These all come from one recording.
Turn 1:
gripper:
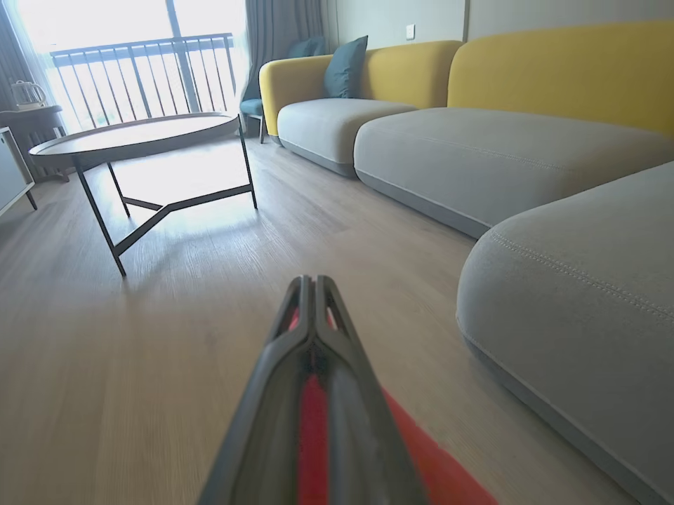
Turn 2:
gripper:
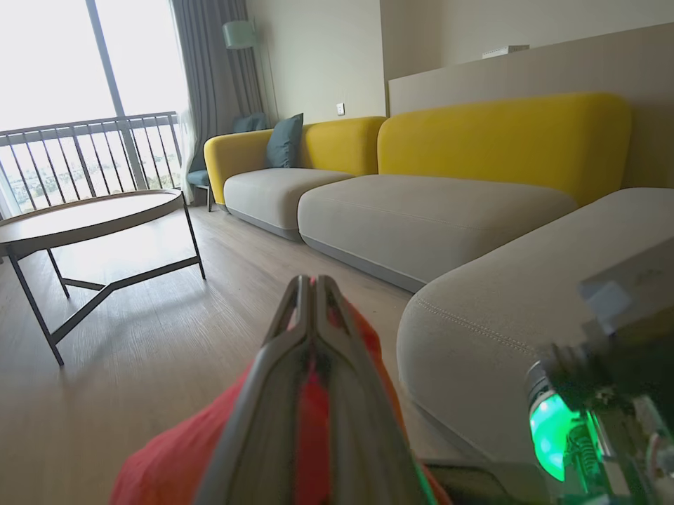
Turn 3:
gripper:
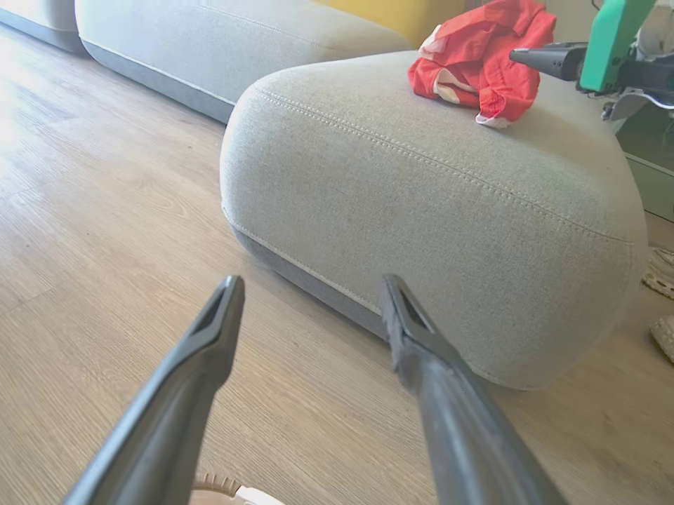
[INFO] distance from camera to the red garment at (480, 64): 424 millimetres.
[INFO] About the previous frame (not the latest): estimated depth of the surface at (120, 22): 2735 millimetres.
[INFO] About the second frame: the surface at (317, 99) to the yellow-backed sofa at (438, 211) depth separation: 1632 millimetres.
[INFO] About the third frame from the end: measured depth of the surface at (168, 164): 2530 millimetres.
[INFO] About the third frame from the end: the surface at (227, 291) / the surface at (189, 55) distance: 2841 millimetres.
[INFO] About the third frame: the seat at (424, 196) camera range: 386 millimetres.
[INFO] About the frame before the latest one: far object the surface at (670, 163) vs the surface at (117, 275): The surface at (117, 275).
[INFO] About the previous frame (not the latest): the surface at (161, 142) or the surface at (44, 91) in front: The surface at (44, 91).
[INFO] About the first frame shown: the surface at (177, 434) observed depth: 680 millimetres.
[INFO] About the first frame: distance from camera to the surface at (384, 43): 2480 millimetres.
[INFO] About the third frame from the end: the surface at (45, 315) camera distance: 1057 millimetres.
